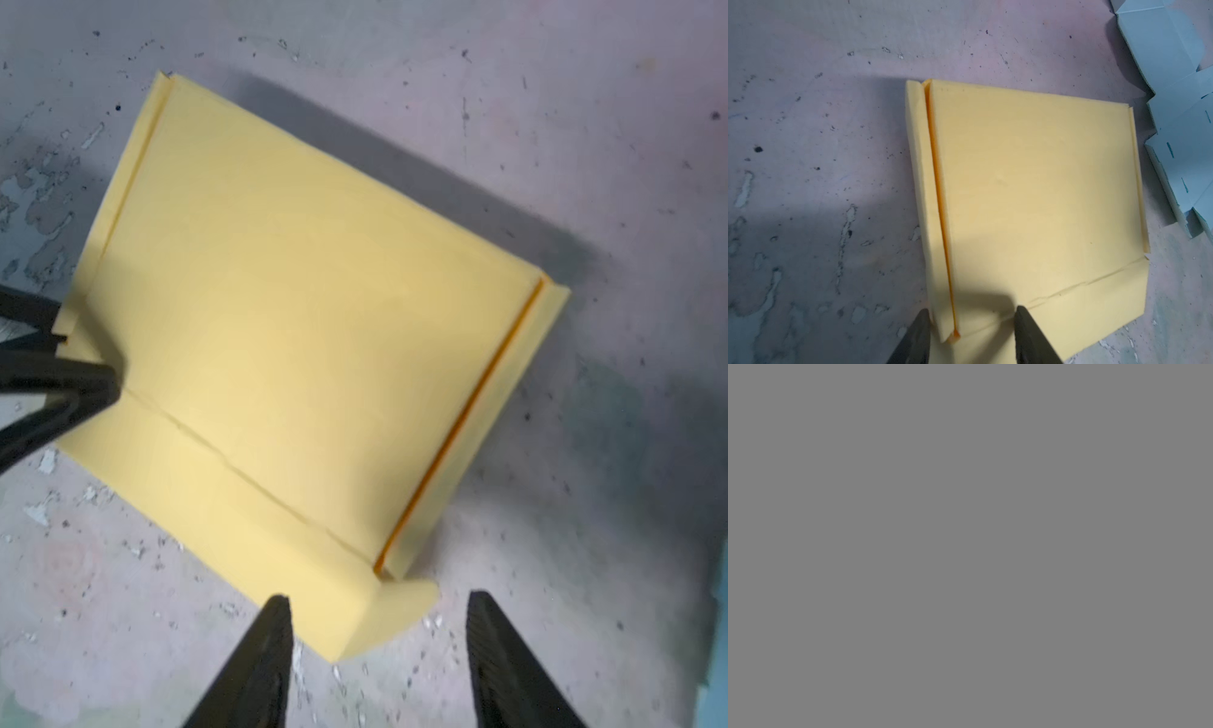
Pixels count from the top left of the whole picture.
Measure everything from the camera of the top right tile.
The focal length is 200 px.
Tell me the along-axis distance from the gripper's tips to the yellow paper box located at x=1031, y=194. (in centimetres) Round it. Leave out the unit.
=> 4
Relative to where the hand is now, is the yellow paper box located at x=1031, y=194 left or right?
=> right
